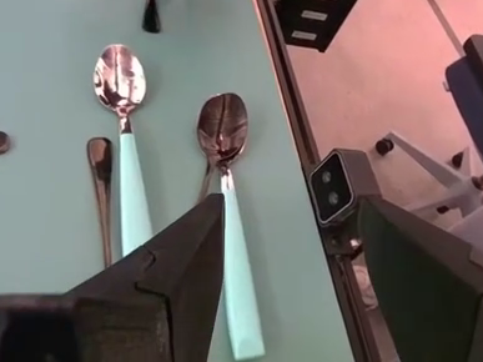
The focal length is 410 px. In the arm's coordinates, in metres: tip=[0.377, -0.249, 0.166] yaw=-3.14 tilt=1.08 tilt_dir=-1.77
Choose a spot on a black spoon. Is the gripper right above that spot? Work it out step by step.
Black spoon: at (100, 194)
Spot straight below the gripper: (171, 349)
Offset right in the image: about -0.060 m
Offset up in the image: about 0.088 m
Image right, in the arm's axes = (cos(yaw), sin(yaw)) = (cos(-3.14), sin(-3.14)) = (-1.000, -0.002)
Image up, in the arm's axes = (-sin(yaw), cos(yaw)) = (0.002, -1.000)
Move = offset right * image right + offset up * image up = -0.060 * (-1.000, -0.002) + 0.088 * (0.002, -1.000) = (0.060, -0.088) m
New position = tip + move = (0.377, -0.249) + (0.060, -0.088) = (0.437, -0.337) m
Length of the move = sqrt(0.060^2 + (-0.088)^2) = 0.107 m
Lined up (within 0.02 m)? 0.107 >= 0.02, so no
